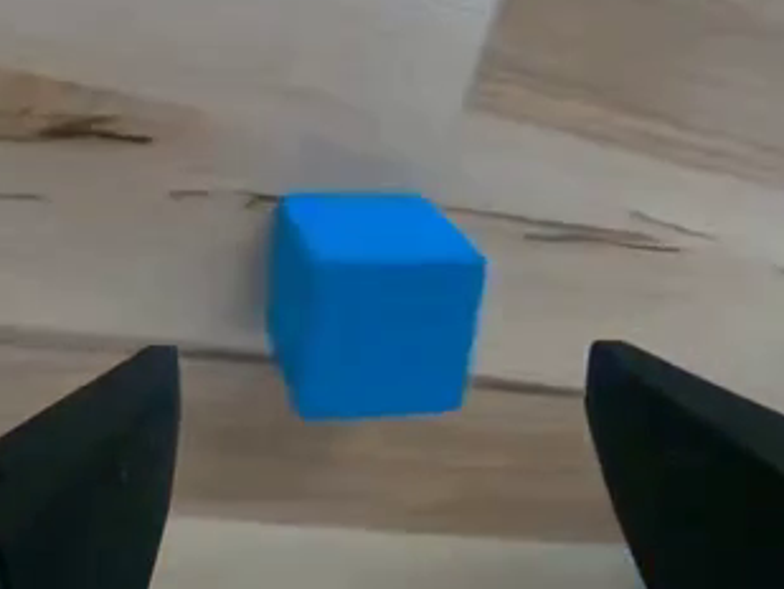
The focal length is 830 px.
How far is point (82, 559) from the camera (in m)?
0.07
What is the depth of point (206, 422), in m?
0.17
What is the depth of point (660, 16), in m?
0.16
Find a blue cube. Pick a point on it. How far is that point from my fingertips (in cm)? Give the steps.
Where the fingertips would meet: at (393, 377), depth: about 10.9 cm
Blue cube: at (371, 300), depth: about 13.5 cm
Ahead = object depth - fingertip depth = 13.5 - 10.9 = 2.6 cm
Right of the fingertips: about -0.1 cm
Down from the fingertips: about -0.8 cm
Total distance = sqrt(ahead^2 + right^2 + down^2) = sqrt(2.6^2 + (-0.1)^2 + (-0.8)^2) = 2.7 cm
